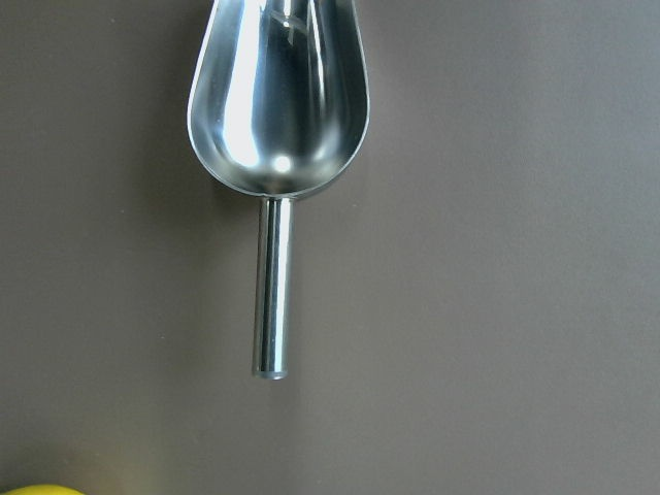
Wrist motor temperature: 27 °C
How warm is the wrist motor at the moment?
27 °C.

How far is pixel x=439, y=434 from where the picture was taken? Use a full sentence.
Along the camera's viewing axis, pixel x=439, y=434 is 31.5 centimetres out.

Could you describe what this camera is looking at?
A shiny metal scoop with a straight cylindrical handle lies on a plain grey-brown surface, with its far end cut off by the top of the picture. A bit of something yellow and rounded peeks in at the bottom left corner. The rest of the surface is empty.

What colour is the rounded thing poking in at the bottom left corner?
Bright yellow.

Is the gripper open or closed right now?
I can't tell, because the gripper's jaws aren't clearly visible in this photo.

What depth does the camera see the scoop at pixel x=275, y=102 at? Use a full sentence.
The distance between the lens and the scoop at pixel x=275, y=102 is 26.7 centimetres.

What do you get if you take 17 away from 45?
28.

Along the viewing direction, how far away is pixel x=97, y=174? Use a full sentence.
The camera sees pixel x=97, y=174 at a depth of 31.1 centimetres.

